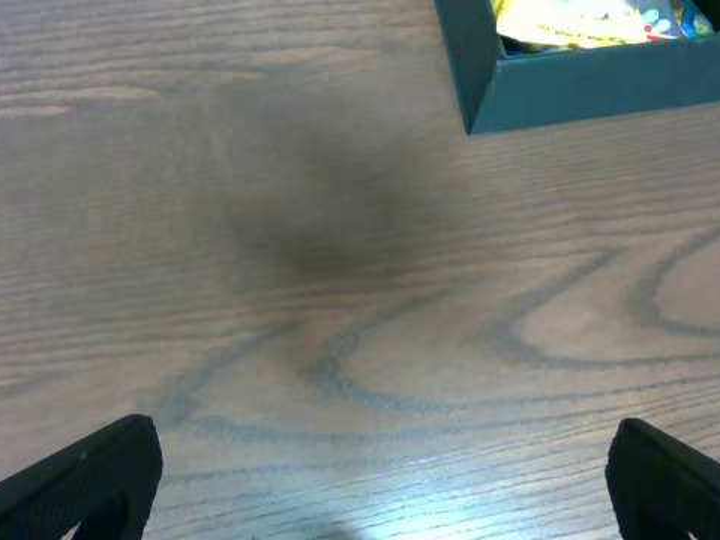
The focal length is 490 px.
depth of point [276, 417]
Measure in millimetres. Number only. 290
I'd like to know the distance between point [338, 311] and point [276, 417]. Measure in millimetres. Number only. 73
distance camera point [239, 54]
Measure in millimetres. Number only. 356
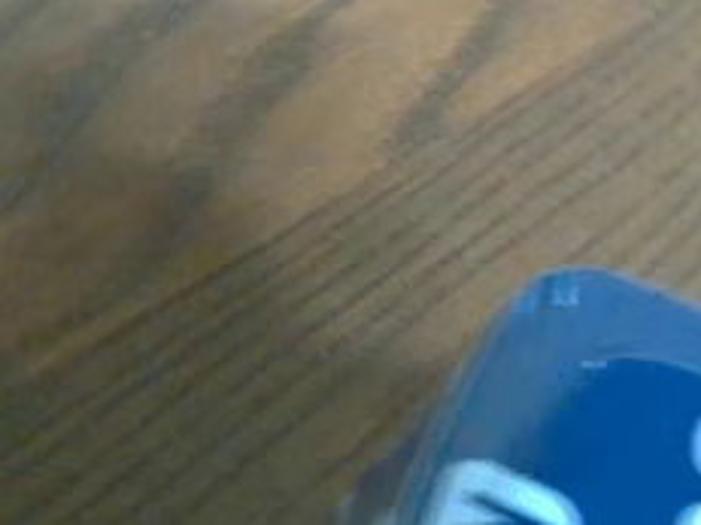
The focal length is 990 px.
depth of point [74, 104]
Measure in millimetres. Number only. 145
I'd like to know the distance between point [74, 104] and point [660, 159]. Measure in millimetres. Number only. 93
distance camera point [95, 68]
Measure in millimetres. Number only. 149
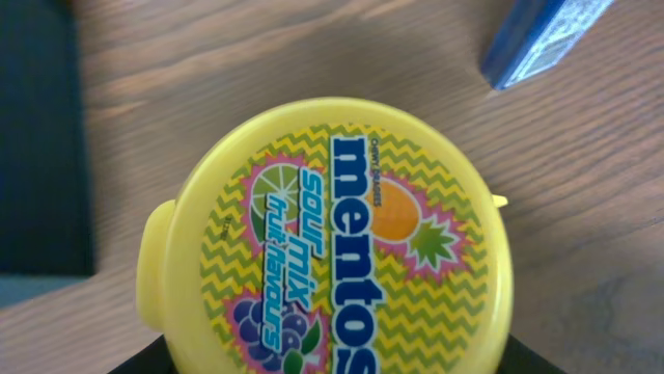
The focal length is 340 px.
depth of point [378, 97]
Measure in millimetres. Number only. 188
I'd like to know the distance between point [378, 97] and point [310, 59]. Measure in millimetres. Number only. 47
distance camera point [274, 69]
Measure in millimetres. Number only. 200
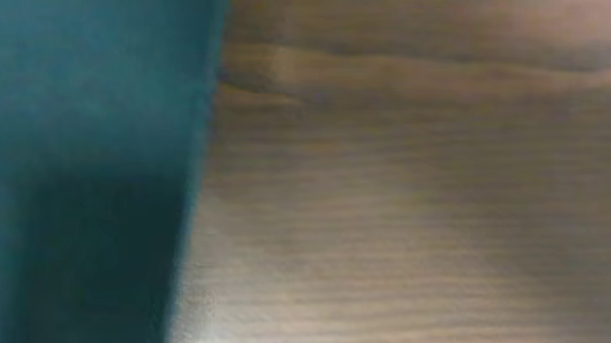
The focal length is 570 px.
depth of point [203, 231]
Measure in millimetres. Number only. 213
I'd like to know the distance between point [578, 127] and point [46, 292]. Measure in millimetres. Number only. 216
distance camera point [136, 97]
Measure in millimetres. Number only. 131
